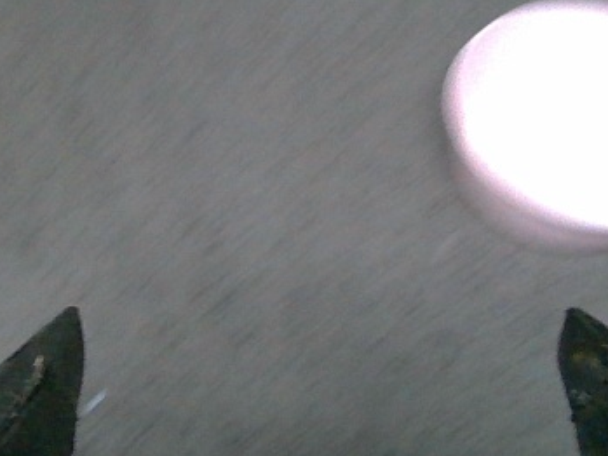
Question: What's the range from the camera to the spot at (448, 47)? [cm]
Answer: 37.2 cm, roughly.

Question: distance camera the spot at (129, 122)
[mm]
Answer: Roughly 357 mm.

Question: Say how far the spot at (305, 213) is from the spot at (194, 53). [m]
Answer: I get 0.119 m.

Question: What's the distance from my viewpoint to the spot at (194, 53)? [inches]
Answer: Looks like 14.9 in.

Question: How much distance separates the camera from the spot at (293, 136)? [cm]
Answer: The camera is 35.0 cm from the spot at (293, 136).

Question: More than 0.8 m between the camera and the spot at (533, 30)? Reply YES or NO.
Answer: NO

